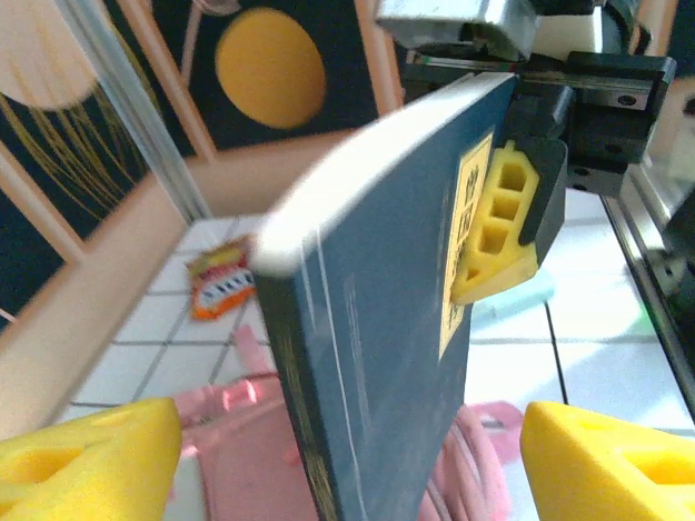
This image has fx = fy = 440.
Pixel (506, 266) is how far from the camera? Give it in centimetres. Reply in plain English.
The depth of pixel (506, 266) is 16.9 centimetres.

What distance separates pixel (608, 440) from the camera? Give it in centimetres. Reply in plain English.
Measured from the camera, pixel (608, 440) is 7.3 centimetres away.

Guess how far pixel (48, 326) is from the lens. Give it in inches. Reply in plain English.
In camera coordinates, pixel (48, 326) has a depth of 23.3 inches.

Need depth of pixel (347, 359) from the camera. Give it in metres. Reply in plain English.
Pixel (347, 359) is at a depth of 0.099 metres.

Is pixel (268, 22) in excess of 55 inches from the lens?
No

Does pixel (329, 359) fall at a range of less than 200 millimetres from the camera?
Yes

